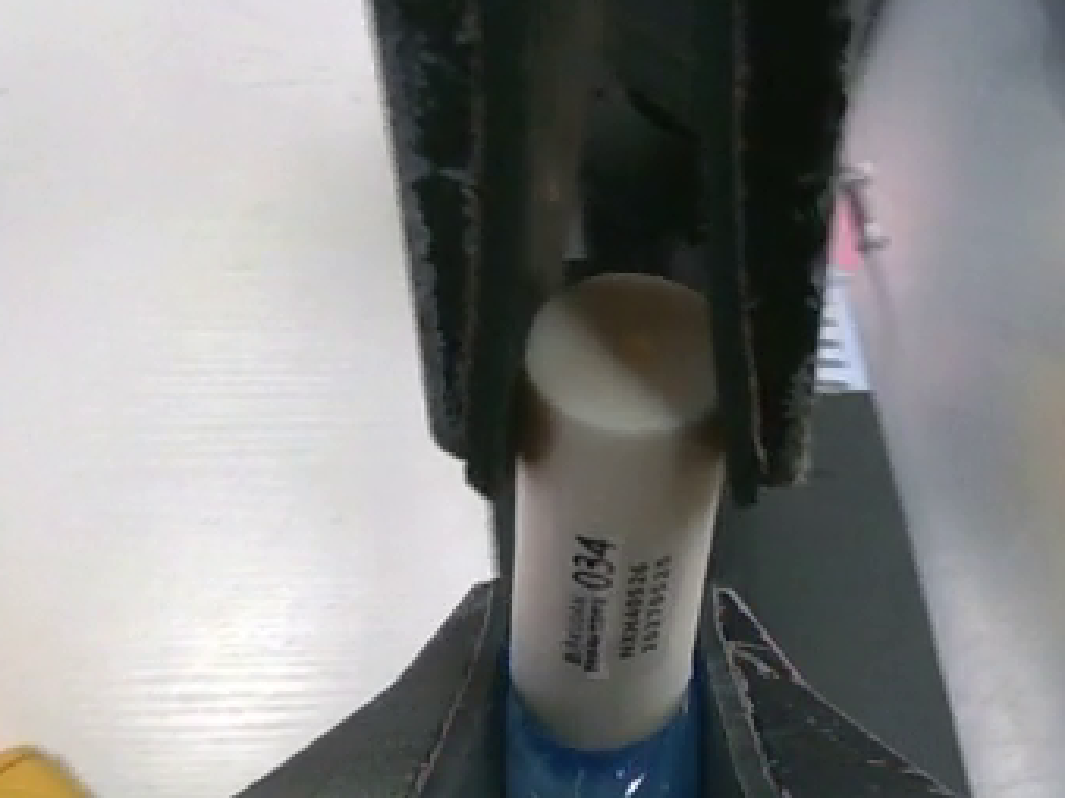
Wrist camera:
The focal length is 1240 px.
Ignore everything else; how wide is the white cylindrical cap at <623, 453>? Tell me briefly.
1.4 cm or so.
